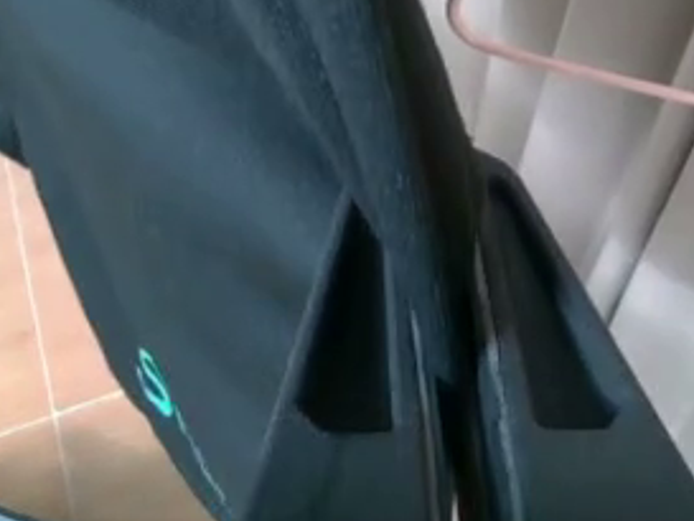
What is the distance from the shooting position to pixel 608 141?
0.927 m

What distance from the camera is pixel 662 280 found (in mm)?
977

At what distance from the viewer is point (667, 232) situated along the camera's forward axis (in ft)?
3.032

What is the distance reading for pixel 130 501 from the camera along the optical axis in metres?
1.162

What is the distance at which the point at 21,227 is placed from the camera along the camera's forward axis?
142.7cm

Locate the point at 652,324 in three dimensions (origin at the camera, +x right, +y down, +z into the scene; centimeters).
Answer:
(39.1, 8.1, 104.2)

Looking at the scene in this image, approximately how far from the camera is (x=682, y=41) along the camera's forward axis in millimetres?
747

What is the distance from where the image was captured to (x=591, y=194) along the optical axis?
1020 mm

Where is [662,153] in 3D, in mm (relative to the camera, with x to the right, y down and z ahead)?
(340, -116, 865)

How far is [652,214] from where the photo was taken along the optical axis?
0.951 metres

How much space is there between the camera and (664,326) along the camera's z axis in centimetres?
102.0
